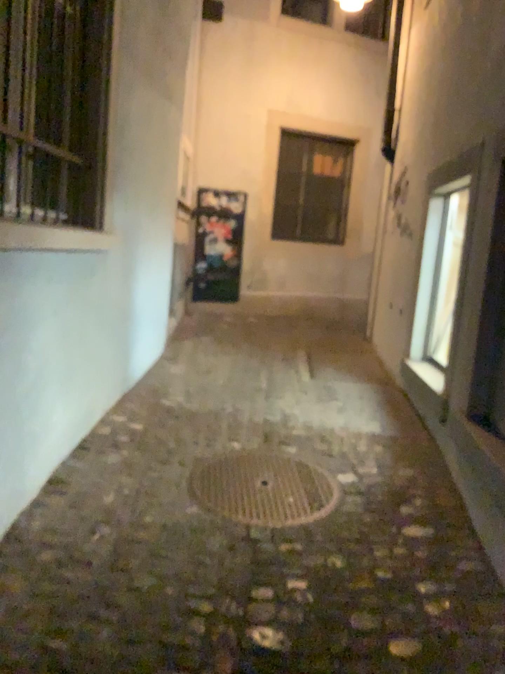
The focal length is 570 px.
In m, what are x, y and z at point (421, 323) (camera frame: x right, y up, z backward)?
(1.16, 0.04, -3.92)

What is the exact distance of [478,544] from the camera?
2152 mm

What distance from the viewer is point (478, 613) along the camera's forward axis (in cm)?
181

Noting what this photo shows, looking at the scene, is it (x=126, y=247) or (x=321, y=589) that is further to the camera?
(x=126, y=247)

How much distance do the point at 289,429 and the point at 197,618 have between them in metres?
1.66

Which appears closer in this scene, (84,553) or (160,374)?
(84,553)

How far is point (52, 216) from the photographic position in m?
2.37

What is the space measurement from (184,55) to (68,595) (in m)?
3.93

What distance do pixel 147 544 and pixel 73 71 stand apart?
2.17 m

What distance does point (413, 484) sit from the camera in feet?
8.78

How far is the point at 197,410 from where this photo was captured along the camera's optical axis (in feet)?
11.4

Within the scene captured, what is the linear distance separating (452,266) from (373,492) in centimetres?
138

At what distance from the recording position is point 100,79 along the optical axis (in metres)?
2.91

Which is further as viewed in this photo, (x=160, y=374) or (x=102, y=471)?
(x=160, y=374)

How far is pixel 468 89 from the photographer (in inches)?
119

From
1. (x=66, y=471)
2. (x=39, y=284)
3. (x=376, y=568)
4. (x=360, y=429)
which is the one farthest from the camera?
(x=360, y=429)

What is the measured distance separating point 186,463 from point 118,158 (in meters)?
1.68

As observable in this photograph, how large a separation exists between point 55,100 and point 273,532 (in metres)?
2.04

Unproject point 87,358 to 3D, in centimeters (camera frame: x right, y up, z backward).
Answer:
(-85, -15, -294)

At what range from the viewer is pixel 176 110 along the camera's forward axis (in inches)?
170

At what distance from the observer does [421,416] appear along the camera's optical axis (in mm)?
3477

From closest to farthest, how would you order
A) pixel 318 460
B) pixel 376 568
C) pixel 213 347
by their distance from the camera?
1. pixel 376 568
2. pixel 318 460
3. pixel 213 347

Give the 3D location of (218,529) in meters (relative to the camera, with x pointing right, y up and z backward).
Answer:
(-0.13, -0.79, -2.25)
